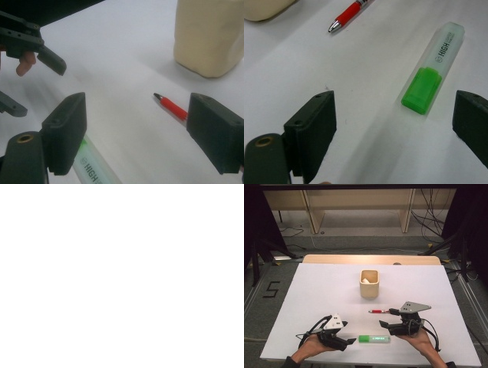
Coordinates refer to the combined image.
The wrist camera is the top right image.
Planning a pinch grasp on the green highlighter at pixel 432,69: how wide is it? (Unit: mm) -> About 26 millimetres.
